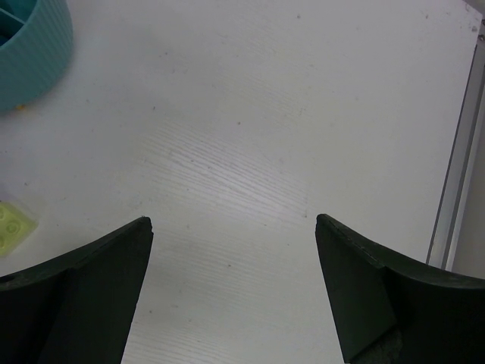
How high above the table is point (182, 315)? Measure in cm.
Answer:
0.0 cm.
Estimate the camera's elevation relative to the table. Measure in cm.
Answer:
29.9 cm.
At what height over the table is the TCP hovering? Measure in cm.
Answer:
15.3 cm.
